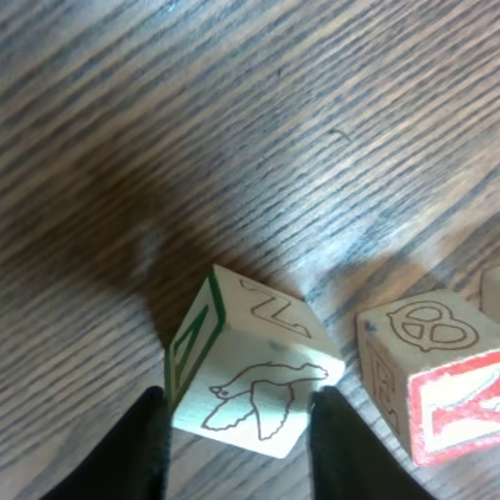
fingertips to the small wooden block at 442,359 under 84 millimetres?
=> Yep
How much lateral travel brings the tool tip in line with the cream-faced block at 253,356?
=> Right by 5 millimetres
How far do you have to raise or lower the gripper, in its own frame, to point straight at the cream-faced block at 253,356?
=> Up by 12 millimetres
